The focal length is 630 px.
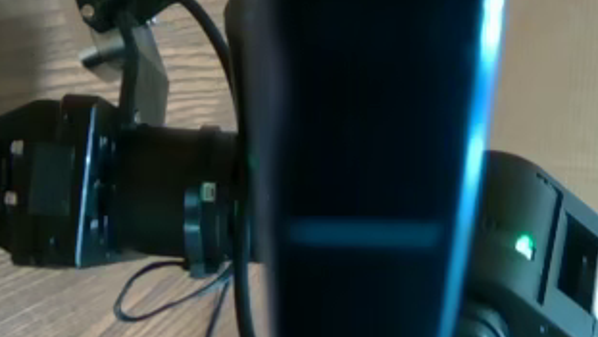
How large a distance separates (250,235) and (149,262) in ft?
0.663

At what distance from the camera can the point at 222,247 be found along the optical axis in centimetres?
25.8

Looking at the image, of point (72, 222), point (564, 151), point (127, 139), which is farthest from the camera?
point (564, 151)

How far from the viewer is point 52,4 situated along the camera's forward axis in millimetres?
347

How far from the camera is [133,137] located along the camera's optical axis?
26.2 centimetres

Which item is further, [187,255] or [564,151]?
[564,151]

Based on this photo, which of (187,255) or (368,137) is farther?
(187,255)

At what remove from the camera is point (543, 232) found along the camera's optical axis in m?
0.244

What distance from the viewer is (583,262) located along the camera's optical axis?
0.254 m

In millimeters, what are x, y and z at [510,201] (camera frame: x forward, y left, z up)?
(245, -84, -13)

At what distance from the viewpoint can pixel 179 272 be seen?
47.0cm

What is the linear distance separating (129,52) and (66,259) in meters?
0.094

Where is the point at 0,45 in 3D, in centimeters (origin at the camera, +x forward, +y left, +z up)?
(32.1, 15.1, 6.3)

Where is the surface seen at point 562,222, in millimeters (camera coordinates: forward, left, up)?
(254, -109, -22)

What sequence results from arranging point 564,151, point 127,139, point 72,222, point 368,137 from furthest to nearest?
point 564,151 > point 127,139 > point 72,222 > point 368,137

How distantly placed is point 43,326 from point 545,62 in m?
0.753

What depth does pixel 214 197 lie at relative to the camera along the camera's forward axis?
0.253 metres

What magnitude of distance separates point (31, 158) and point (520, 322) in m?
0.195

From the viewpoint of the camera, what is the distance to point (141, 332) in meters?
0.438

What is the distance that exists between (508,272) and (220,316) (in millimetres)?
339

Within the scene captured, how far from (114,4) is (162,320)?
260 mm

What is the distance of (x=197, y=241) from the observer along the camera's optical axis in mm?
256
